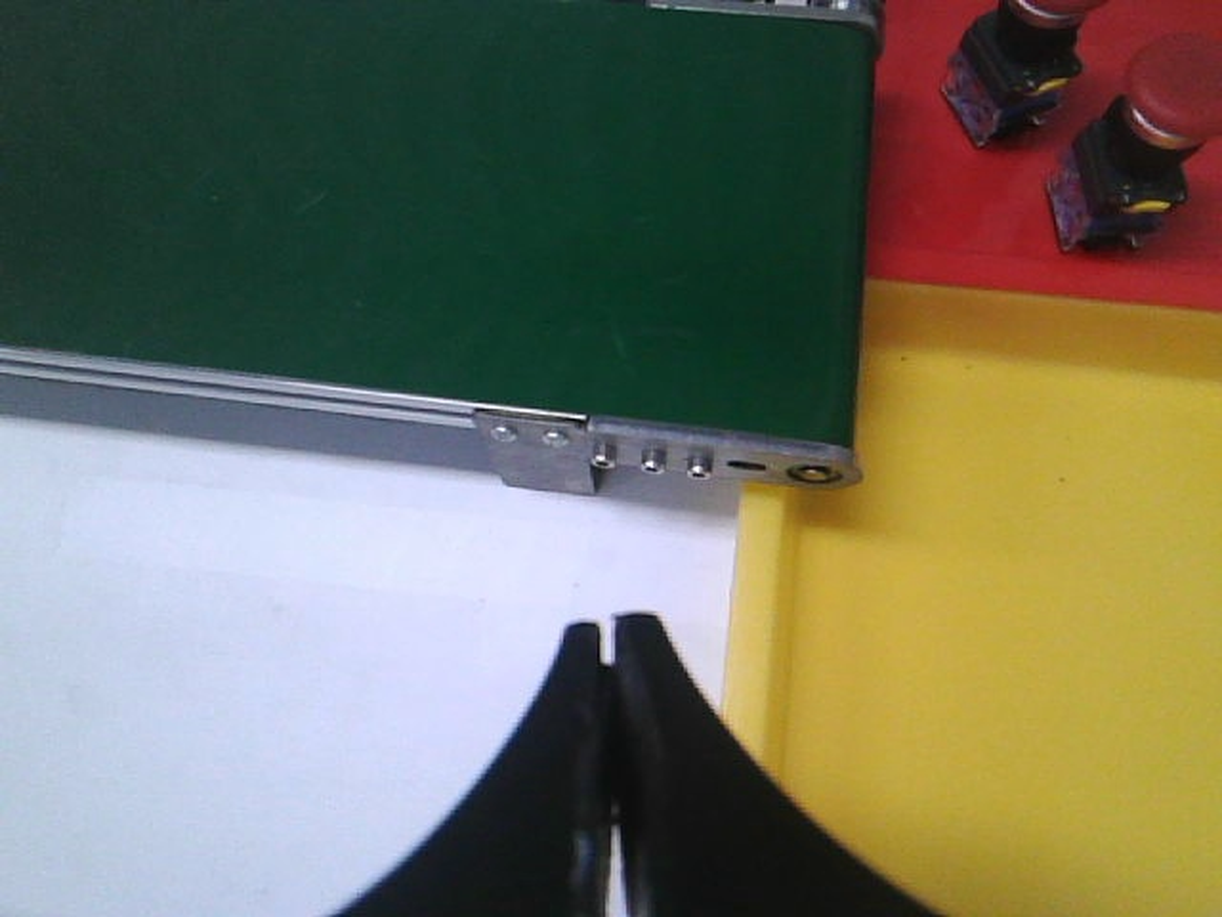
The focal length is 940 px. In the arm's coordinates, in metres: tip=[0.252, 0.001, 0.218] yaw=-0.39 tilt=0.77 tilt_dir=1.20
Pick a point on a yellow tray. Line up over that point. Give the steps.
Yellow tray: pixel (974, 669)
Spot straight below the gripper: (640, 787)
Gap right in the image ≈ 0.109 m
Gap up in the image ≈ 0.035 m
Image right, in the arm's axes = (cos(yaw), sin(yaw)) = (cos(-0.39), sin(-0.39)) = (0.925, -0.380)
Image up, in the arm's axes = (-sin(yaw), cos(yaw)) = (0.380, 0.925)
Move = gap right × image right + gap up × image up = 0.109 × (0.925, -0.380) + 0.035 × (0.380, 0.925) = (0.114, -0.009) m
Target = tip + move = (0.252, 0.001) + (0.114, -0.009) = (0.366, -0.008) m
Distance to move = √(0.114² + (-0.009)²) = 0.114 m
Already lined up (within 0.02 m)? 0.114 ≥ 0.02, so no
